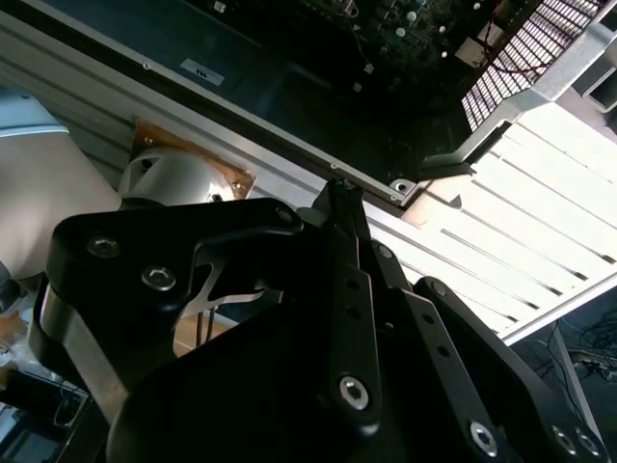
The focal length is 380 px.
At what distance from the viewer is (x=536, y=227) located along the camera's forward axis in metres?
0.481

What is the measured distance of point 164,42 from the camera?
0.934ft

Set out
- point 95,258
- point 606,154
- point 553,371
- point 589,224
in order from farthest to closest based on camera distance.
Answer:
1. point 553,371
2. point 589,224
3. point 606,154
4. point 95,258

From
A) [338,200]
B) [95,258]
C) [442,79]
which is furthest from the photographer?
[442,79]

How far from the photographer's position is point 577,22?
220 mm

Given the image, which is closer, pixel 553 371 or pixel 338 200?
pixel 338 200

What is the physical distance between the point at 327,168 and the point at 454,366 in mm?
205

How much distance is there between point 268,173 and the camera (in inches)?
19.38

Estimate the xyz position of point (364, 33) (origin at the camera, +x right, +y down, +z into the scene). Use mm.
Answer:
(52, -178, 343)

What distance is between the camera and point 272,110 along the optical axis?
0.965ft

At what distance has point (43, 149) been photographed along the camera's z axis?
0.980 ft

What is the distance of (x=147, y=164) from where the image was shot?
465mm

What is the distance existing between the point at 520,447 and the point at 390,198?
0.211 metres

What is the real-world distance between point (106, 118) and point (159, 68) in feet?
0.937

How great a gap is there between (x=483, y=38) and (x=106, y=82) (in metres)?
0.405

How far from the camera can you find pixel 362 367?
0.069 m

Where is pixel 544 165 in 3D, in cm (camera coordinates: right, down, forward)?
(26.6, -7.2, 42.6)

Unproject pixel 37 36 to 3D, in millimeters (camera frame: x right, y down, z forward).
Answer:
(-303, -217, 423)

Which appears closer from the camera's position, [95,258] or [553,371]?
[95,258]

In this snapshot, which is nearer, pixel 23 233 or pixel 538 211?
pixel 23 233

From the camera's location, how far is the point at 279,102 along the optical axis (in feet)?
1.014

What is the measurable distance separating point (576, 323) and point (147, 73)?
2165mm

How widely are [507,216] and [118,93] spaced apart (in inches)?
19.71
